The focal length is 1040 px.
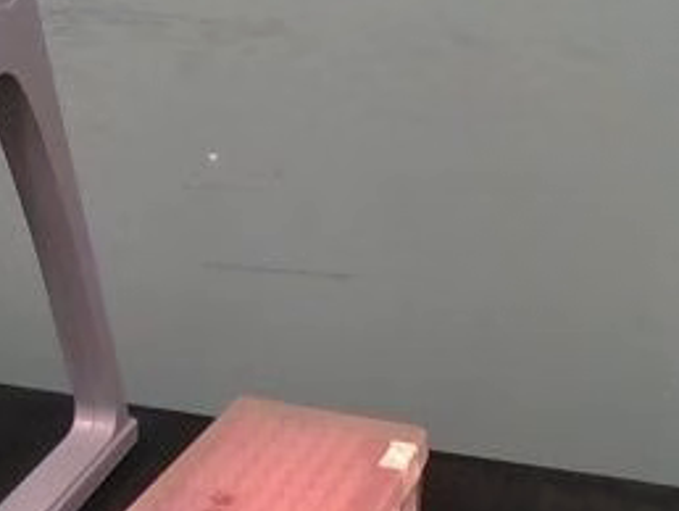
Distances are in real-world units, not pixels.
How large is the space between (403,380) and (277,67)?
0.842 ft

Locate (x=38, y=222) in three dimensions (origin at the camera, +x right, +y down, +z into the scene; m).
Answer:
(-0.124, -0.013, 0.423)

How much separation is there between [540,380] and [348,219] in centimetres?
18.5

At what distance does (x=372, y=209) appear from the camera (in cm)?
76.5

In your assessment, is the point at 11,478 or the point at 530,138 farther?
the point at 530,138

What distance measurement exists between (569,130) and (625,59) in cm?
5.8

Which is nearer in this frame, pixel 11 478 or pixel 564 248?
pixel 11 478

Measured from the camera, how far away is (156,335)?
2.802ft

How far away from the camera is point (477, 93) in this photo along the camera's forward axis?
0.72m

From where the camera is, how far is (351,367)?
2.667 feet

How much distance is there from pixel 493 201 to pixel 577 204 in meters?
0.06

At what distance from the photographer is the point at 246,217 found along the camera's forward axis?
0.80m

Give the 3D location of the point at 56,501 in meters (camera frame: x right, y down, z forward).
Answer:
(-0.119, 0.104, 0.427)

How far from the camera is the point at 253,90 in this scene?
2.492ft

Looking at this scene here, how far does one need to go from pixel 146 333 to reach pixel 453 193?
0.943ft

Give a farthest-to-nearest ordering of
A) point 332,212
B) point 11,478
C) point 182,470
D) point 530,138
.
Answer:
point 332,212 → point 530,138 → point 11,478 → point 182,470

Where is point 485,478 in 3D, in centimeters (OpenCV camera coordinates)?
(6.6, 10.2, 47.2)

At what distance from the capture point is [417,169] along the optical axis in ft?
2.45

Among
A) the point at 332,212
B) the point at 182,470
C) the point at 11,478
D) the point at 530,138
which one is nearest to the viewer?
the point at 182,470

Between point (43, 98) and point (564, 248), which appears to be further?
point (564, 248)

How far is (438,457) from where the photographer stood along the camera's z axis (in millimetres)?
489

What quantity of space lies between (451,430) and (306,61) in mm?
302

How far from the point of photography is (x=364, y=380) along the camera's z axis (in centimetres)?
81.5
